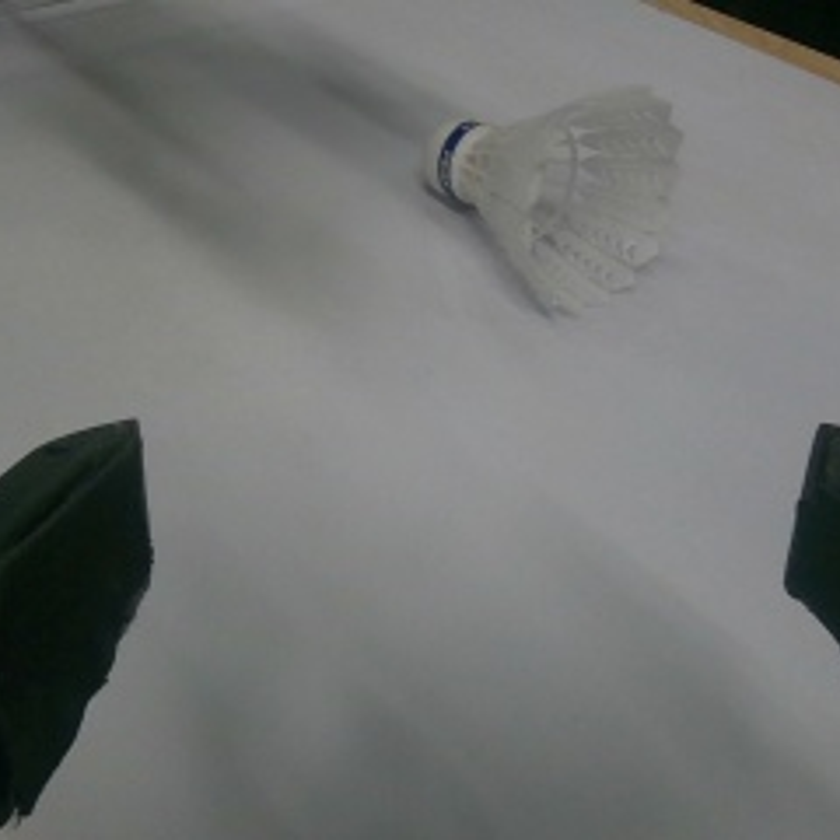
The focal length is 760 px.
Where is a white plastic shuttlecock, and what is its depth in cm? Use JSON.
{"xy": [565, 176], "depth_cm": 21.8}
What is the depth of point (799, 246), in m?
0.265
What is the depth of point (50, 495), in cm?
7.3
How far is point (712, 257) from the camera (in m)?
0.256
